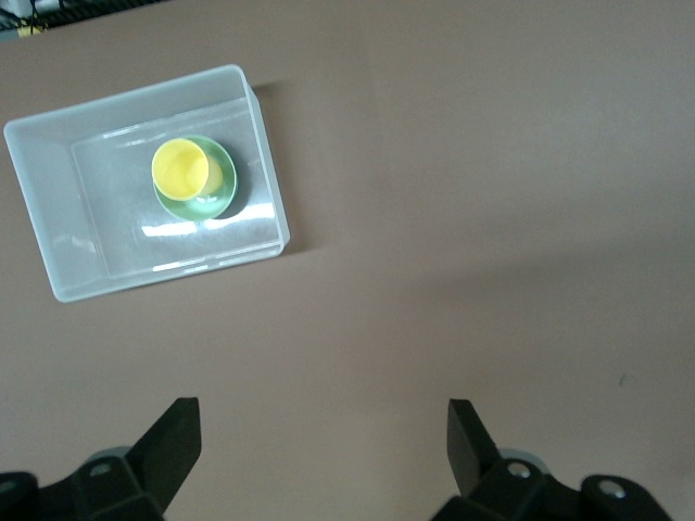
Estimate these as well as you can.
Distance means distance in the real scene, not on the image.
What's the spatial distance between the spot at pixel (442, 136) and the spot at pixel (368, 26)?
7.3 in.
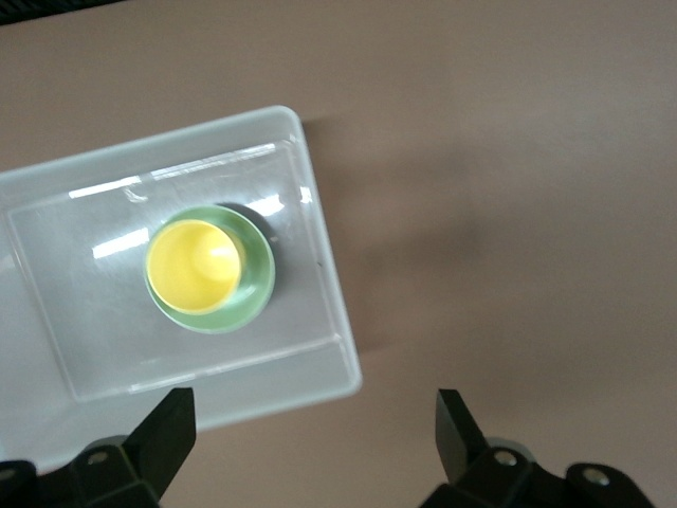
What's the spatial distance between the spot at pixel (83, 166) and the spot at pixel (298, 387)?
10.1 in.
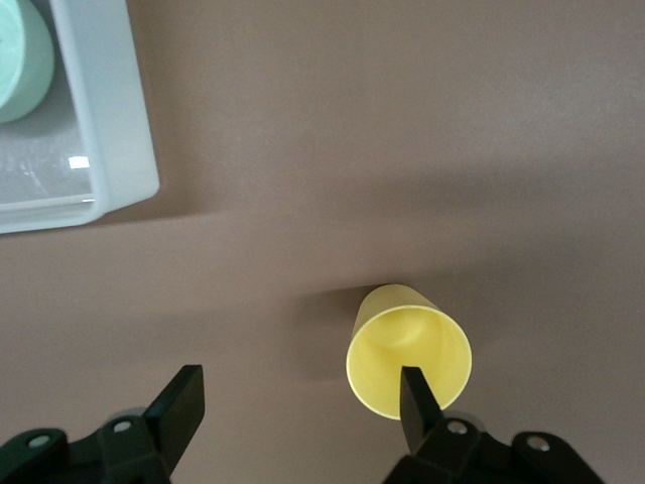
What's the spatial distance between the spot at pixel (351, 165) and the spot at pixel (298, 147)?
1.7 in.
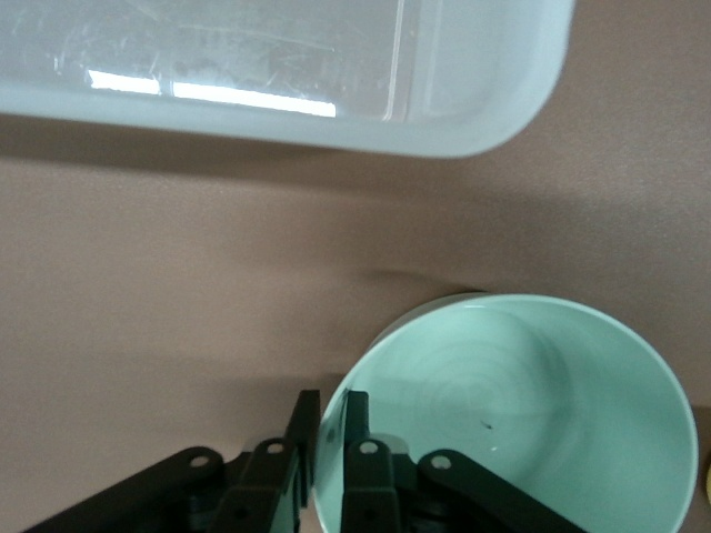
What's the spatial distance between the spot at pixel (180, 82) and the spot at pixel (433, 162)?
3.7 in.
